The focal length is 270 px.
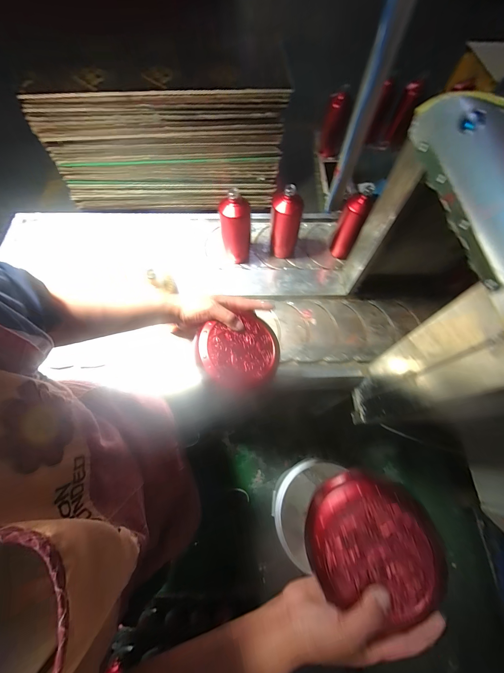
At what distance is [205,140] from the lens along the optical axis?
133.8 centimetres

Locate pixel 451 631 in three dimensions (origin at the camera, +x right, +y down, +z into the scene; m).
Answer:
(0.739, 1.090, 0.989)

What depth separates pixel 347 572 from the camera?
11.02 inches

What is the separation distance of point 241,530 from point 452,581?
0.845 meters

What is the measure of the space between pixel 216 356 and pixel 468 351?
1.122ft

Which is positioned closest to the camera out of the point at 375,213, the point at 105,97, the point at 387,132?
the point at 375,213

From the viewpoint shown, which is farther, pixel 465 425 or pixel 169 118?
pixel 169 118

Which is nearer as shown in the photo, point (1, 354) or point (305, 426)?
point (1, 354)

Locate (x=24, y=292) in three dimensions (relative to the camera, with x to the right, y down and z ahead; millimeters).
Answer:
(-253, -49, 297)

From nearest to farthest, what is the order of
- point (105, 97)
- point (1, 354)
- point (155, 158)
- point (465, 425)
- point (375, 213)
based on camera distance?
point (1, 354), point (375, 213), point (465, 425), point (105, 97), point (155, 158)

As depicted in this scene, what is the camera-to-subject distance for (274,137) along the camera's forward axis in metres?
1.372

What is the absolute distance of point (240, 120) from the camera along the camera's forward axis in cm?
127.0

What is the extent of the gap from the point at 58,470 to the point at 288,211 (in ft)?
2.141

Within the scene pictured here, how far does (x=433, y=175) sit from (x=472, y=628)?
1.492 metres

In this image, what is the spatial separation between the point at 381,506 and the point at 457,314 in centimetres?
26.5

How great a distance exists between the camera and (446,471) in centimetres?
118.3

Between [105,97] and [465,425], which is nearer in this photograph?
[465,425]

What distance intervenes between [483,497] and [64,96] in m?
1.977

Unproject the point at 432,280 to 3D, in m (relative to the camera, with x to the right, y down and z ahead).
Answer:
(0.473, -0.147, 0.701)

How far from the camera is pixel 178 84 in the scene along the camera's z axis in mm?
1219

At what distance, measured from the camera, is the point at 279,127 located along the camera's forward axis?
132.7cm

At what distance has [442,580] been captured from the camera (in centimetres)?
26.5

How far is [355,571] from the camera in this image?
0.904 ft
